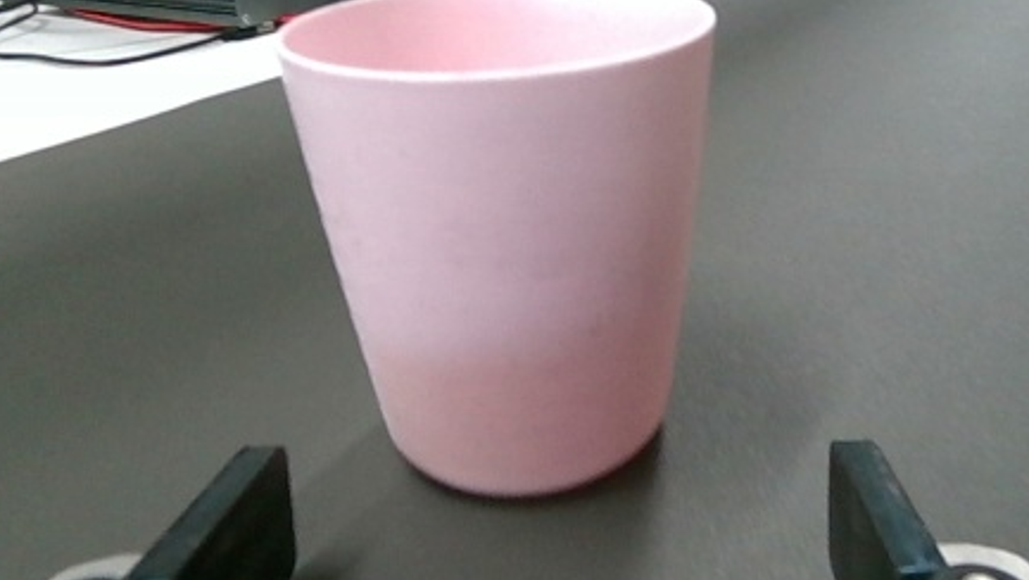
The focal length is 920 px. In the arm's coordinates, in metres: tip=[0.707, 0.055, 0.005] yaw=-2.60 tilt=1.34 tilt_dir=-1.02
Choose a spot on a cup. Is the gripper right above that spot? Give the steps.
Cup: at (500, 255)
Spot straight below the gripper: (565, 506)
Error right in the picture: about -0.005 m
Error up in the picture: about -0.010 m, after correcting for the viewing angle (in raw pixels, the point is above the landing spot)
Picture right, in the arm's axes = (cos(yaw), sin(yaw)) = (cos(-2.60), sin(-2.60)) = (-0.857, -0.516)
Picture up, in the arm's axes = (-sin(yaw), cos(yaw)) = (0.516, -0.857)
Move = error right * picture right + error up * picture up = -0.005 * (-0.857, -0.516) + (-0.010) * (0.516, -0.857) = (-0.001, 0.011) m
New position = tip + move = (0.707, 0.055) + (-0.001, 0.011) = (0.706, 0.066) m
Length of the move = sqrt((-0.001)^2 + 0.011^2) = 0.011 m
Lined up (within 0.02 m)? 0.011 < 0.02, so yes
